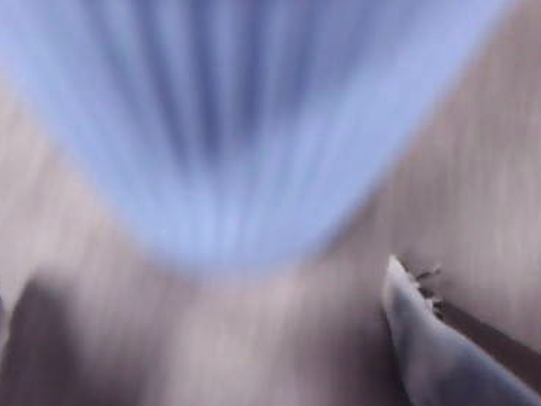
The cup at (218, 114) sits 7 cm from the gripper's fingertips.
